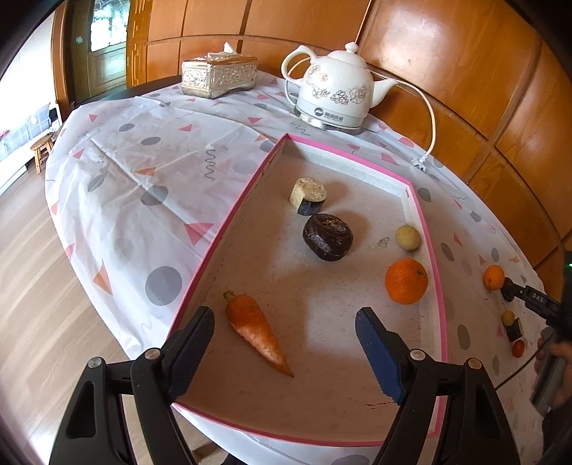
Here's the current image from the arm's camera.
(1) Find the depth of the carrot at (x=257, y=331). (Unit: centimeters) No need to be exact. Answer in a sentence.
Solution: I'd say 12 centimetres.
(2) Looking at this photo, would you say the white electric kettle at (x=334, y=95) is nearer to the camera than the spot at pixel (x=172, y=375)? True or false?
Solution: false
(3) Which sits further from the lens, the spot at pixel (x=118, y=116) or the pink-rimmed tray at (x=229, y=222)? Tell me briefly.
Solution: The spot at pixel (x=118, y=116), I'd say.
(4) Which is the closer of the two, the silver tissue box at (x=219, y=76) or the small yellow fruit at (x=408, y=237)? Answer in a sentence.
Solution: It looks like the small yellow fruit is nearer.
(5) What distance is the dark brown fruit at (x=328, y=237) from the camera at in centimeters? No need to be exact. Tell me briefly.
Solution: Close to 17 centimetres.
